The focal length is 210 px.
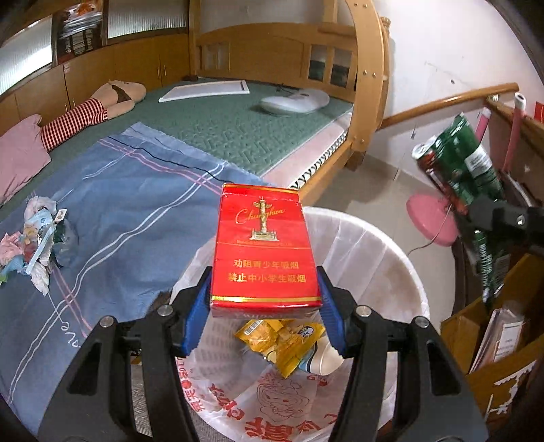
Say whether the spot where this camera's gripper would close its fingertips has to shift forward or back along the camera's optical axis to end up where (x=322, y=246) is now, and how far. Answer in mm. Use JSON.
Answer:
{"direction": "forward", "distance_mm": 153}

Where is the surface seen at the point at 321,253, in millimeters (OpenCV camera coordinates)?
(83, 50, 288)

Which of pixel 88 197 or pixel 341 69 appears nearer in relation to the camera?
pixel 88 197

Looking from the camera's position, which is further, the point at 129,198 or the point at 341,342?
the point at 129,198

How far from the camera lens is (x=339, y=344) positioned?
0.067 meters

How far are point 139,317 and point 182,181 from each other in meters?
0.272

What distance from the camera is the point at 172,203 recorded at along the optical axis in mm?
348

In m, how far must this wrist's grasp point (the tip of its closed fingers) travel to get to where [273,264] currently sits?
0.025

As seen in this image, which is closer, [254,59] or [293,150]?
[293,150]

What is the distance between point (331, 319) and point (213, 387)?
0.581 feet

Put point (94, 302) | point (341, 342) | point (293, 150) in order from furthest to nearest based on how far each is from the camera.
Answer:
point (293, 150) → point (94, 302) → point (341, 342)

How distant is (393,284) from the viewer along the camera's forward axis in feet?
0.713

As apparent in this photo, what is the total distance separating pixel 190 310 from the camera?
0.076 metres

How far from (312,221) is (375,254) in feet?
0.309

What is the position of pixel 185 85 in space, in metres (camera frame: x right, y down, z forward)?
(-0.537, -0.913, 1.156)

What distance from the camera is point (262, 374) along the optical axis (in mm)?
246

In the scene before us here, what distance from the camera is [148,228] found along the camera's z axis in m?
0.304

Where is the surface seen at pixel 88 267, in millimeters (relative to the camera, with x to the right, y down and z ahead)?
(-278, 77, 238)

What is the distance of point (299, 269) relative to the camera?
10.9 cm

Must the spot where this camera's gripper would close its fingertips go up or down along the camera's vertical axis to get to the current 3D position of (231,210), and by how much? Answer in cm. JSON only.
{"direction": "up", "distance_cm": 4.0}

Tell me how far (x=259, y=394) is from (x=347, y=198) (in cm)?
94.2

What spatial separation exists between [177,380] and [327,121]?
81.7 cm

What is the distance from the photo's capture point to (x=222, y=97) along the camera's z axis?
0.897 meters

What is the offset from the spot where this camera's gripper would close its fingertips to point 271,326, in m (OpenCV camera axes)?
(0.013, 0.139, 0.177)

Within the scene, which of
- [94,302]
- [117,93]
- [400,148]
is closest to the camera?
[94,302]

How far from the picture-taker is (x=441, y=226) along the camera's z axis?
2.573ft

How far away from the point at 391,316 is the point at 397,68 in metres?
1.223
